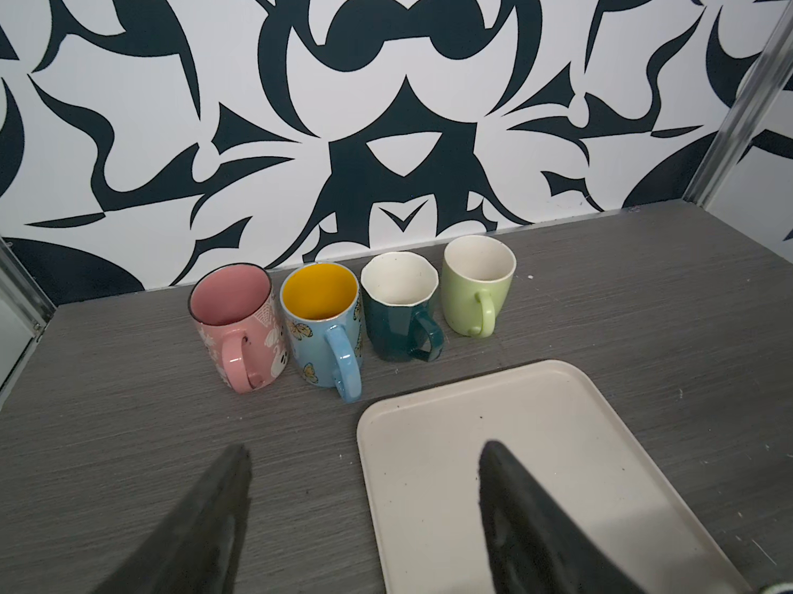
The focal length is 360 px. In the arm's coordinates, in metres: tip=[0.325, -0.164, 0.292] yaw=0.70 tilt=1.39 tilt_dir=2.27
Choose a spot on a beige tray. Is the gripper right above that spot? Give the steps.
Beige tray: at (538, 405)
Where the gripper would land: below the image
Offset right in the image ≈ 0.191 m
Offset up in the image ≈ 0.177 m
Image right, in the arm's axes = (cos(yaw), sin(yaw)) = (cos(0.70), sin(0.70)) = (0.765, 0.644)
Image up, in the arm's axes = (-sin(yaw), cos(yaw)) = (-0.644, 0.765)
Move = offset right × image right + offset up × image up = 0.191 × (0.765, 0.644) + 0.177 × (-0.644, 0.765) = (0.032, 0.258) m
Target = tip + move = (0.325, -0.164) + (0.032, 0.258) = (0.357, 0.094) m
Distance to move = √(0.032² + 0.258²) = 0.260 m
Lined up (within 0.02 m)? 0.260 ≥ 0.02, so no
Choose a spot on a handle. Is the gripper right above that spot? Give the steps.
Handle: at (345, 374)
Where the gripper would land: below the image
Offset right in the image ≈ -0.016 m
Offset up in the image ≈ 0.167 m
Image right, in the arm's axes = (cos(yaw), sin(yaw)) = (cos(0.70), sin(0.70)) = (0.765, 0.644)
Image up, in the arm's axes = (-sin(yaw), cos(yaw)) = (-0.644, 0.765)
Move = offset right × image right + offset up × image up = -0.016 × (0.765, 0.644) + 0.167 × (-0.644, 0.765) = (-0.120, 0.117) m
Target = tip + move = (0.325, -0.164) + (-0.120, 0.117) = (0.205, -0.047) m
Distance to move = √((-0.120)² + 0.117²) = 0.168 m
Lined up (within 0.02 m)? 0.168 ≥ 0.02, so no
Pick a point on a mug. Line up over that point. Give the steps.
Mug: at (399, 275)
Where the gripper would land: below the image
Offset right in the image ≈ 0.047 m
Offset up in the image ≈ 0.289 m
Image right, in the arm's axes = (cos(yaw), sin(yaw)) = (cos(0.70), sin(0.70)) = (0.765, 0.644)
Image up, in the arm's axes = (-sin(yaw), cos(yaw)) = (-0.644, 0.765)
Move = offset right × image right + offset up × image up = 0.047 × (0.765, 0.644) + 0.289 × (-0.644, 0.765) = (-0.150, 0.251) m
Target = tip + move = (0.325, -0.164) + (-0.150, 0.251) = (0.175, 0.087) m
Distance to move = √((-0.150)² + 0.251²) = 0.292 m
Lined up before the move (within 0.02 m)? 0.292 ≥ 0.02, so no
